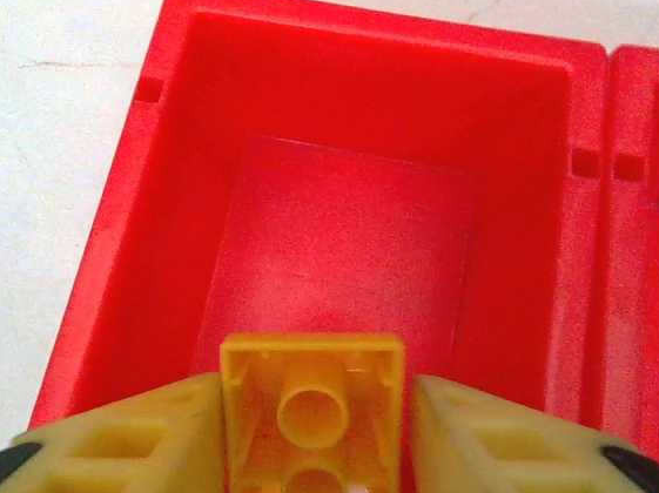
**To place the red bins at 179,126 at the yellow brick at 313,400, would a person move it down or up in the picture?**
down

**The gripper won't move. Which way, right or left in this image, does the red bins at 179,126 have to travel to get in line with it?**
right

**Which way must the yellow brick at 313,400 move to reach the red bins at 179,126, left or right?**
left

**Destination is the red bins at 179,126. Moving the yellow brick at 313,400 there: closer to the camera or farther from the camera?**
farther

